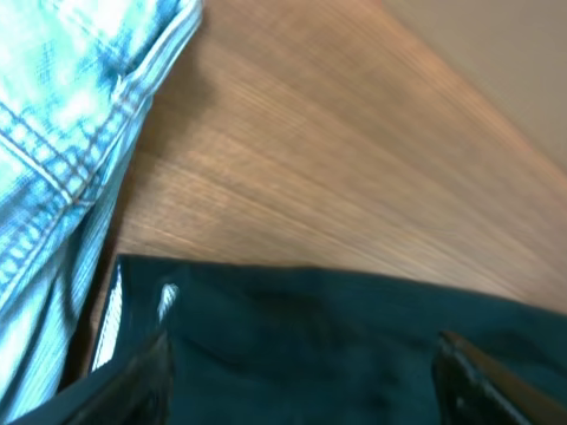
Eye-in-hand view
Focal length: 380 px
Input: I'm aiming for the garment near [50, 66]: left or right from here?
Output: From what I can see, left.
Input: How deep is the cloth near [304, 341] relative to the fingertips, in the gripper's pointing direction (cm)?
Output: Roughly 9.4 cm.
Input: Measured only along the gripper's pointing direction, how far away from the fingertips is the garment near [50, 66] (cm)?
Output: Still 6.0 cm.
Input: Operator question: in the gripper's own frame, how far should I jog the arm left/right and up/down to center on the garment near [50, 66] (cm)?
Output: It's 8.2 cm to the left and 6.1 cm up.
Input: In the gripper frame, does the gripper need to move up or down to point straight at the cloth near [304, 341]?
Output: For pointing at the cloth near [304, 341], the required vertical shift in the gripper frame is down.
